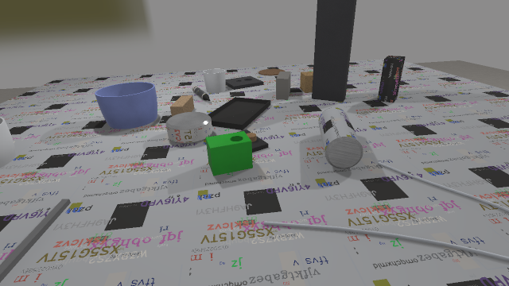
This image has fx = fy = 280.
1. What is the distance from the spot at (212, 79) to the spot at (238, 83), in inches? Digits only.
4.1
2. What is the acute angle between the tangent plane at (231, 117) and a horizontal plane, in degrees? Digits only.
0
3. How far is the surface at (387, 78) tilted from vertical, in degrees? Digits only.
0
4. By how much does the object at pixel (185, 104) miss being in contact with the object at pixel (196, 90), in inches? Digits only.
1.8
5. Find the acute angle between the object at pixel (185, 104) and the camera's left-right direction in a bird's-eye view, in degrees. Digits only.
86
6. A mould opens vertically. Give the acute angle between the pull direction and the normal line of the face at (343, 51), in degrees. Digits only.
90
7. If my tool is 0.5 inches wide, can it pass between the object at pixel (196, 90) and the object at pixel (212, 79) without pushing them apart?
Yes.
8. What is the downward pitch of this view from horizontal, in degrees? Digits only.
26
